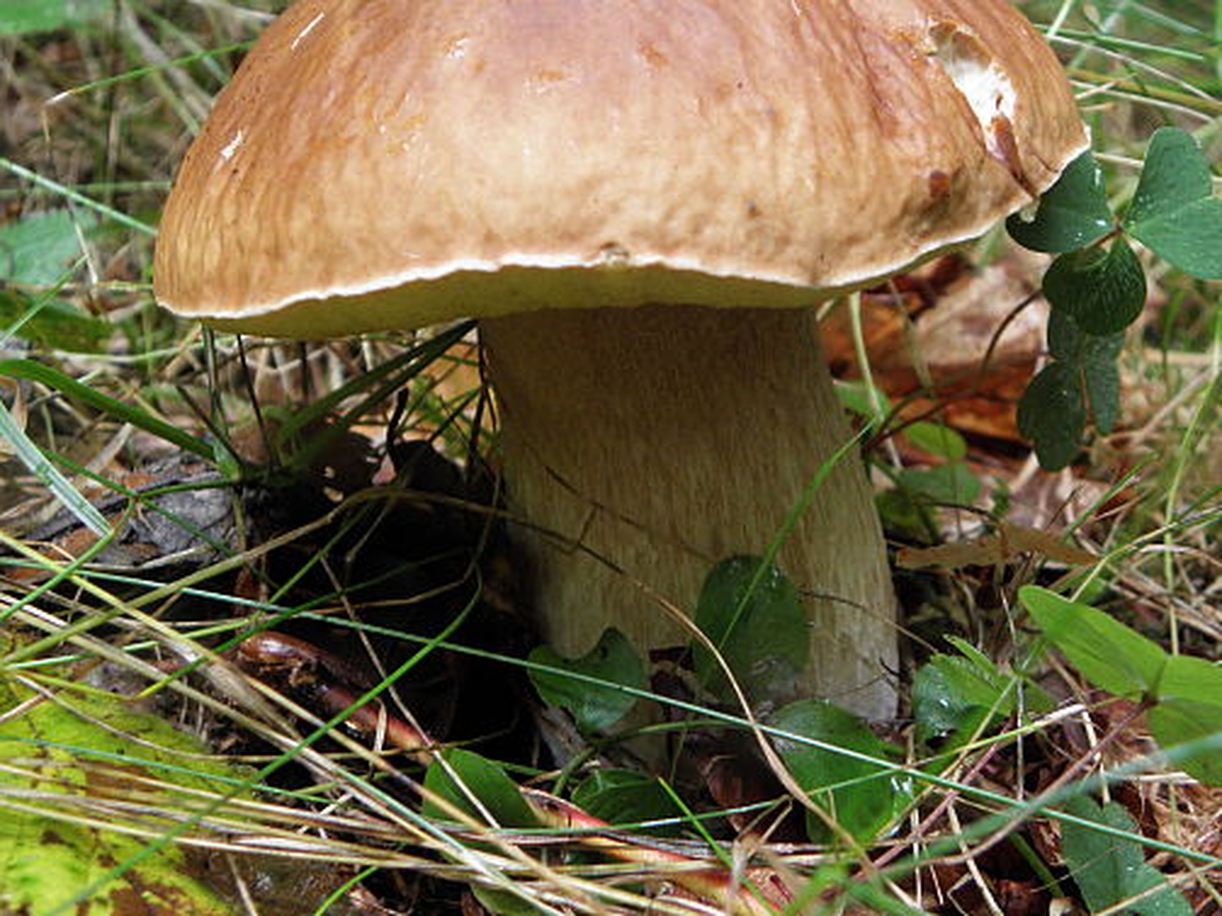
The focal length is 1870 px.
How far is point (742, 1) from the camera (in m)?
0.222
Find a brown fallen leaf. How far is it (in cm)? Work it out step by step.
Pixel: (997, 550)
Opposite edges: (897, 555), (1089, 552)
Size in pixels = sqrt((1089 - 897)^2 + (555 - 552)^2) = 192 px
Actual size ≈ 2.7 cm
Distance from the camera = focal length * actual size / size in pixels = 1870 * 2.7 / 192 = 26.3 cm
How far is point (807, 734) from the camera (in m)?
0.243
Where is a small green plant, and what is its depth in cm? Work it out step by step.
Pixel: (1111, 280)
Opposite edges: (1038, 458), (1179, 129)
Size in pixels = sqrt((1179 - 1038)^2 + (458 - 129)^2) = 358 px
Actual size ≈ 5.0 cm
Distance from the camera = focal length * actual size / size in pixels = 1870 * 5.0 / 358 = 26.1 cm
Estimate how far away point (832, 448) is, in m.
0.263
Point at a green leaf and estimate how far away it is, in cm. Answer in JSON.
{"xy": [105, 404], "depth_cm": 26.5}
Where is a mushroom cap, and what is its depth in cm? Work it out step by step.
Pixel: (608, 127)
Opposite edges: (178, 185), (1060, 69)
Size in pixels = sqrt((1060 - 178)^2 + (185 - 69)^2) = 890 px
Actual size ≈ 10.4 cm
Distance from the camera = focal length * actual size / size in pixels = 1870 * 10.4 / 890 = 21.9 cm
